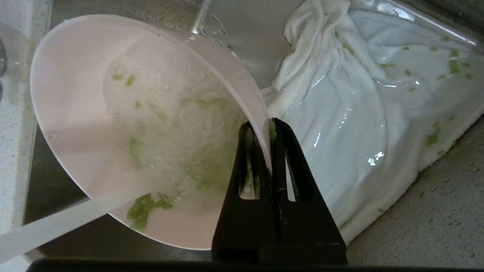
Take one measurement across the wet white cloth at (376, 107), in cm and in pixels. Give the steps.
Physical size ≈ 25.1 cm
Edge pixels: (289, 18), (431, 163)
Size in the image = √((431 - 289)² + (163 - 18)²) = 203 px
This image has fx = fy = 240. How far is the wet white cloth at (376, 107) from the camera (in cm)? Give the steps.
Distance from the camera = focal length · physical size / size in the image = 240 · 25.1 / 203 = 29.7 cm
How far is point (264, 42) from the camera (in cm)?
35.6
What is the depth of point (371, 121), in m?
0.308
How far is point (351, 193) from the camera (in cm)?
33.8
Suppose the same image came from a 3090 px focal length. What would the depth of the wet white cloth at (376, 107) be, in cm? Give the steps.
Distance from the camera = focal length · physical size / size in the image = 3090 · 25.1 / 203 = 382.1 cm
